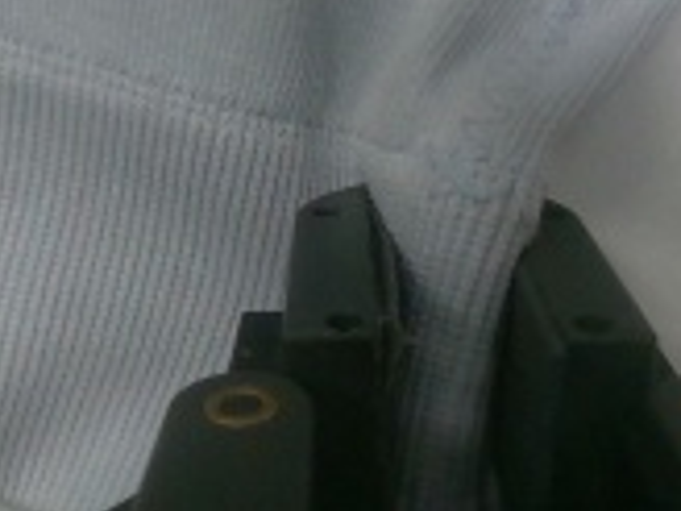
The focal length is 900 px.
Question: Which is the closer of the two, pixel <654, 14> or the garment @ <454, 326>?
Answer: The garment @ <454, 326>, I think.

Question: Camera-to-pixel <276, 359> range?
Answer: Roughly 3.4 inches.

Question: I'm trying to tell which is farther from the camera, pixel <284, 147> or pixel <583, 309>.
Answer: Pixel <284, 147>, by depth.

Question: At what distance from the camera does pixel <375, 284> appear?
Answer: Its depth is about 3.4 inches.

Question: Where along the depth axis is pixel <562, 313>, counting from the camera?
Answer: That's 3.1 inches.

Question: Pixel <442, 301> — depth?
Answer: Close to 3.6 inches.

